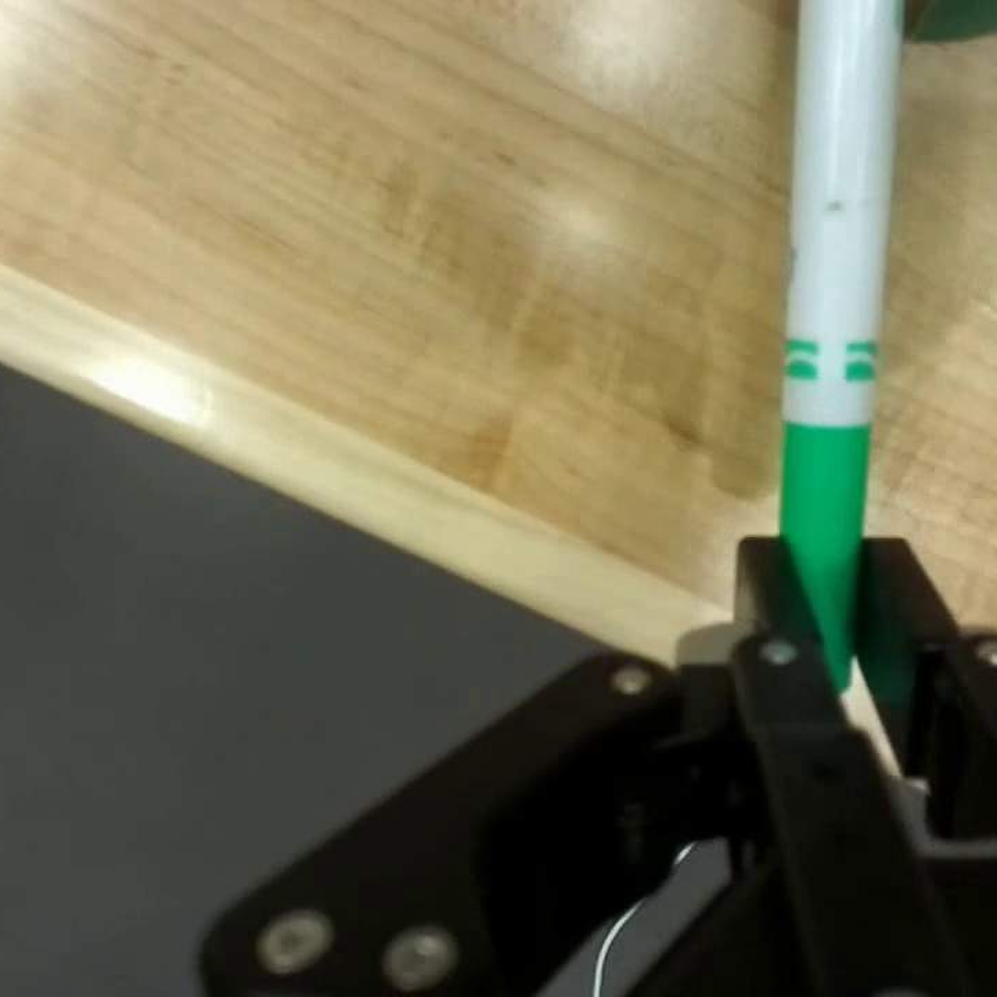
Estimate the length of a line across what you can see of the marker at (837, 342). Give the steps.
True span: about 1.4 cm
Edge pixels: (787, 339), (877, 345)
Apparent span = sqrt((877 - 787)^2 + (345 - 339)^2) = 90 px
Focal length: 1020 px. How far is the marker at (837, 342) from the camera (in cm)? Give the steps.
Depth = focal length * true span / apparent span = 1020 * 1.4 / 90 = 15.9 cm
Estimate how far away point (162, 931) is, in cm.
26.9
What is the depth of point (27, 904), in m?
0.266
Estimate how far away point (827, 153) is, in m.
0.147
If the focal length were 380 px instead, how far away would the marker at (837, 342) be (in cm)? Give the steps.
Depth = focal length * true span / apparent span = 380 * 1.4 / 90 = 5.9 cm
